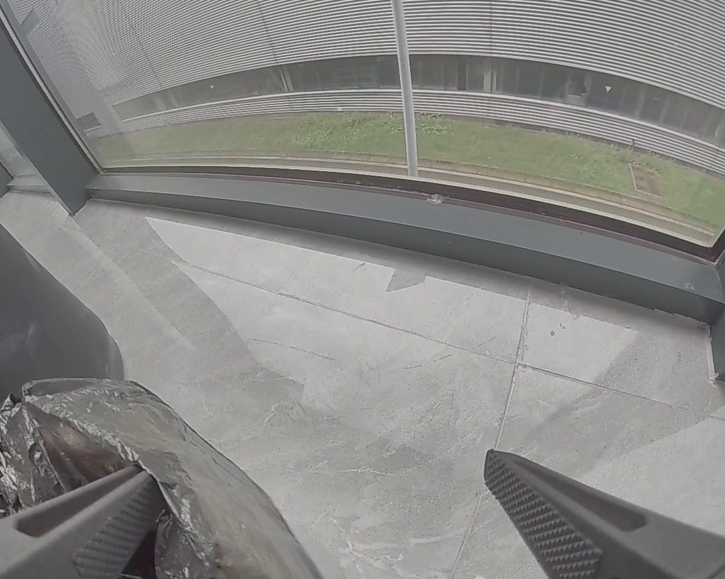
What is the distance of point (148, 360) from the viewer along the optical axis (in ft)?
1.29

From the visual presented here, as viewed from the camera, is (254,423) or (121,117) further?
(121,117)

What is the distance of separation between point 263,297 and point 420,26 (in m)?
0.39

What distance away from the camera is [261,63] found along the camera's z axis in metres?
0.41

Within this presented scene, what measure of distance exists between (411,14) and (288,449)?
0.49m

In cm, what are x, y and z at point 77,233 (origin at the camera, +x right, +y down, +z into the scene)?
(-74.9, -15.3, 66.6)

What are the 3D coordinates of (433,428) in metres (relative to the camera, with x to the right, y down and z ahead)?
(0.071, 0.134, 0.300)

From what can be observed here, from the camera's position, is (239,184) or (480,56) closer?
(480,56)

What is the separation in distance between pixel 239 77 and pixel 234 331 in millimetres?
397

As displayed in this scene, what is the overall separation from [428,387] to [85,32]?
0.93 meters

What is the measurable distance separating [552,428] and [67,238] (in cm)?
108.7

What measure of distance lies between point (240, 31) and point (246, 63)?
49mm

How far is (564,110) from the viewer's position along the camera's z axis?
1.029 ft

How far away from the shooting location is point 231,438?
318 millimetres

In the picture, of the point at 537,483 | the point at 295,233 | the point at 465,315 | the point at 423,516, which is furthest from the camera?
the point at 295,233

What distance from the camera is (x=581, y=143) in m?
0.33

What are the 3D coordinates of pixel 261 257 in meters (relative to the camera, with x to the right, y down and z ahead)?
(-0.153, -0.048, 0.479)

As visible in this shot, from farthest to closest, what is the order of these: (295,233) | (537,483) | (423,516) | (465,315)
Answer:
(295,233) → (465,315) → (423,516) → (537,483)

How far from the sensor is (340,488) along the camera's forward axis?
27.7cm

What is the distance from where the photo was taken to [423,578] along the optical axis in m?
0.22

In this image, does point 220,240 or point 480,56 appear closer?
point 480,56

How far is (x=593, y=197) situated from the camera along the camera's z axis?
14.51 inches

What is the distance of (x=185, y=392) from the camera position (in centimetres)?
35.9
